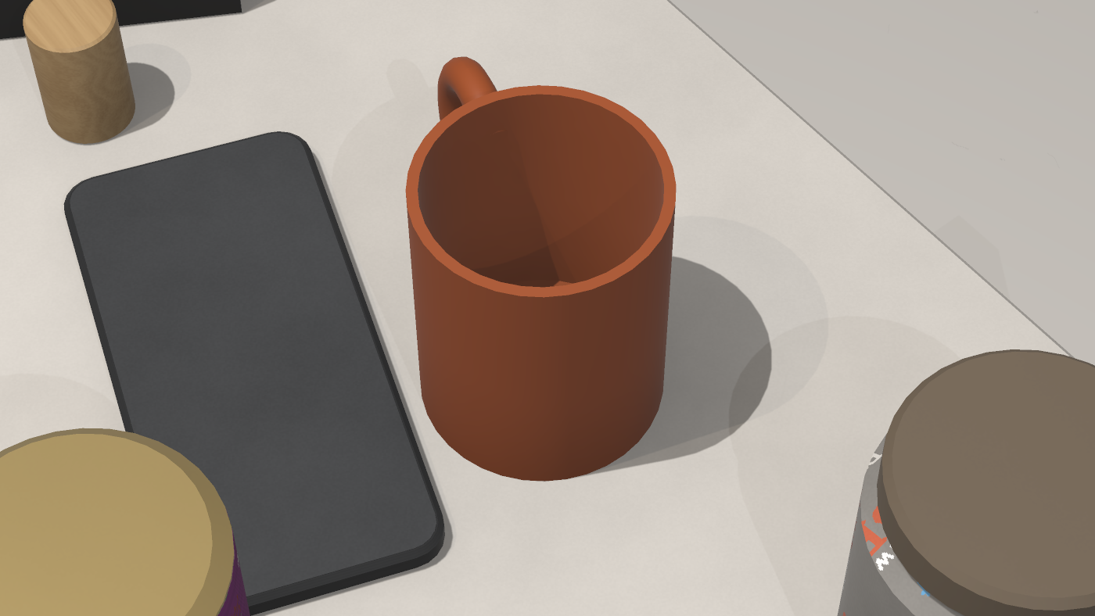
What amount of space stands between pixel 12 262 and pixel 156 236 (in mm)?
43

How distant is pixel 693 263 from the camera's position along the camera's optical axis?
70.4 centimetres

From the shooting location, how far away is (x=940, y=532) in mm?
538

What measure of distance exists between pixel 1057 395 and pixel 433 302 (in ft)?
0.516

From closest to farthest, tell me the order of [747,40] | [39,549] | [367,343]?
[39,549] → [367,343] → [747,40]

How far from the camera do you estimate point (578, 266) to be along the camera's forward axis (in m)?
0.687

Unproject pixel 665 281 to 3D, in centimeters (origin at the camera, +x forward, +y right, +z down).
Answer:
(62.6, 3.0, -0.7)

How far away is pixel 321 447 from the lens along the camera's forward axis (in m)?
0.658

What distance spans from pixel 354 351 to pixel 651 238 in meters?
0.111

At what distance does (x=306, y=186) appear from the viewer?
0.710 meters

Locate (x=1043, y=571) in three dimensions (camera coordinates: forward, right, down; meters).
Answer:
(0.532, 0.107, 0.057)

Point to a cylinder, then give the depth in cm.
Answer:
(80, 68), 70.2 cm

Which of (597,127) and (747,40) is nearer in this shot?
(597,127)

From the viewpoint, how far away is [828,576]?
2.113ft

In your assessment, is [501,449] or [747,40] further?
[747,40]

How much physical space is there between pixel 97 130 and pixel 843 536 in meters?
0.250

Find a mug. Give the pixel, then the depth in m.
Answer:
(539,226), 0.675 m

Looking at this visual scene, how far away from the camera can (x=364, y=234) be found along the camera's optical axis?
2.329 feet

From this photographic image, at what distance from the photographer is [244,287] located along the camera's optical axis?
0.689 metres
